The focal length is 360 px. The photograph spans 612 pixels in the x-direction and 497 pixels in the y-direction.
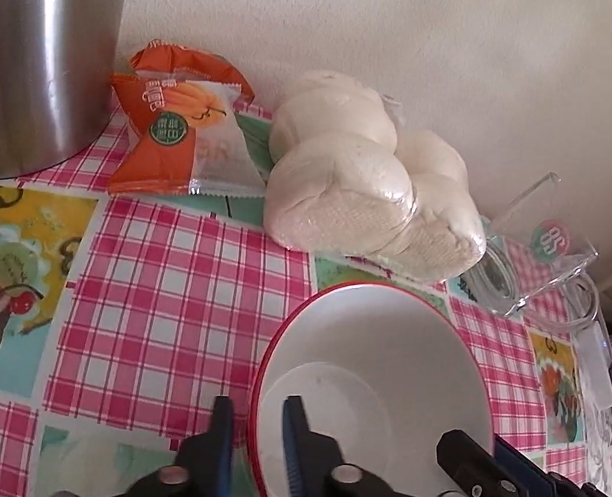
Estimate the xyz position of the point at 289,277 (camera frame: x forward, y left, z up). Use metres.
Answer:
(0.201, 0.009, -0.016)

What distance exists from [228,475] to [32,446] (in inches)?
3.85

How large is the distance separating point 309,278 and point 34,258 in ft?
0.50

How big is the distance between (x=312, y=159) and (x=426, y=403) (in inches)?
5.10

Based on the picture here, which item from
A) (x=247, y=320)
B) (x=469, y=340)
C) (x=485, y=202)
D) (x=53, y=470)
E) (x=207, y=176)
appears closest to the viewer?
(x=53, y=470)

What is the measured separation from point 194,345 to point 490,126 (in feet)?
1.19

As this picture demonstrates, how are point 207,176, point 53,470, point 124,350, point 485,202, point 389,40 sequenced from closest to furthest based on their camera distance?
point 53,470 < point 124,350 < point 207,176 < point 389,40 < point 485,202

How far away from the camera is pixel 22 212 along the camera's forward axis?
6.02 inches

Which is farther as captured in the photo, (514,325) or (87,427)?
(514,325)

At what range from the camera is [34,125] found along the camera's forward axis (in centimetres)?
15.0

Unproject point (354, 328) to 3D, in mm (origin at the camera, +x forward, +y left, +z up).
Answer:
(153, -22, -34)

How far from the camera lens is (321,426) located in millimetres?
154

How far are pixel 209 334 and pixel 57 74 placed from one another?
16.3 centimetres

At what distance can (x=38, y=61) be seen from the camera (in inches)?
4.91

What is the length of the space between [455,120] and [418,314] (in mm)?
274

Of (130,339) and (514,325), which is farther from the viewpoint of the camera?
(514,325)

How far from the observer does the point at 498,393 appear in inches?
9.13

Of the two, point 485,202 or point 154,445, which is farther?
point 485,202

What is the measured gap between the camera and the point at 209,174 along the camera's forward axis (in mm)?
196

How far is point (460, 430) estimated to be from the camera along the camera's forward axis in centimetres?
13.5

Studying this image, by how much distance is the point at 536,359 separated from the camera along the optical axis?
0.29m

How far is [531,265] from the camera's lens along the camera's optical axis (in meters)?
0.28

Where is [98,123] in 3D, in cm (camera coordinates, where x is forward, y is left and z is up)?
(19.8, 13.1, 9.0)
